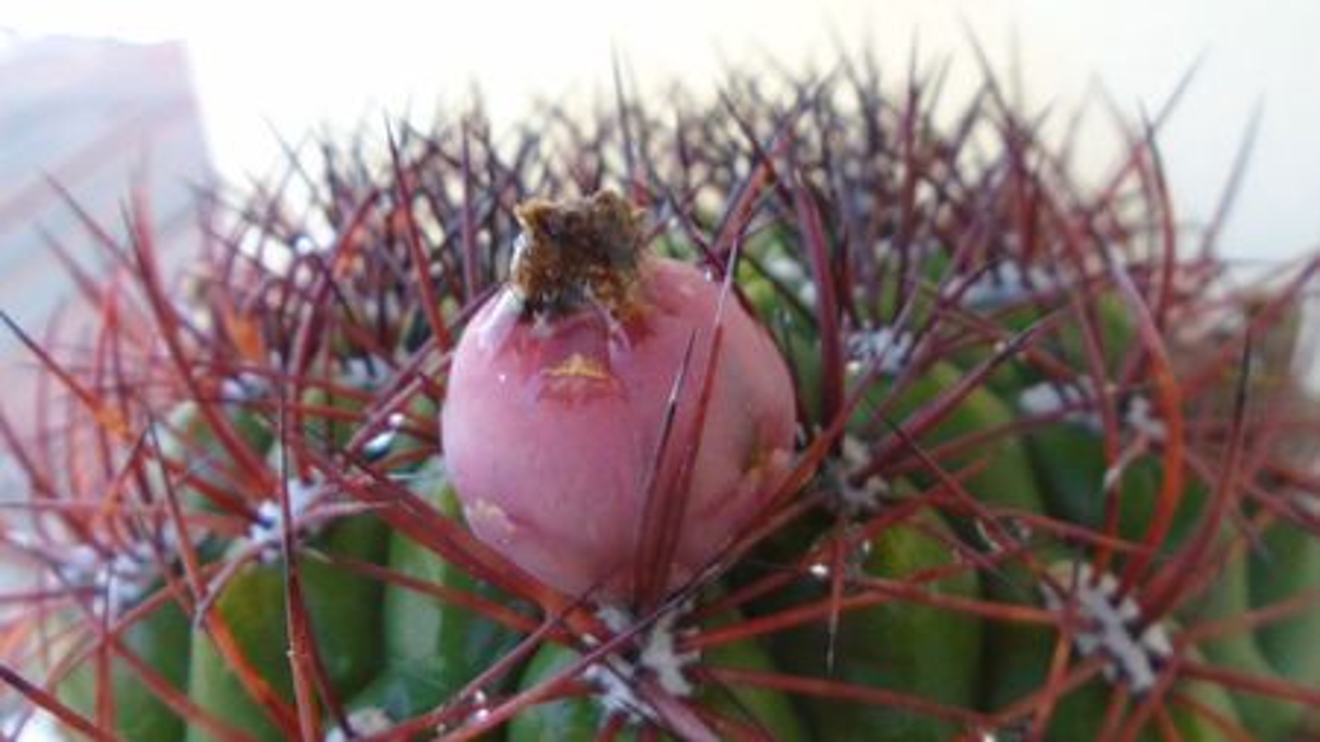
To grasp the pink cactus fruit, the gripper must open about 2.4 centimetres.
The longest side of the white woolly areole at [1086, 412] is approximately 1.3 centimetres.
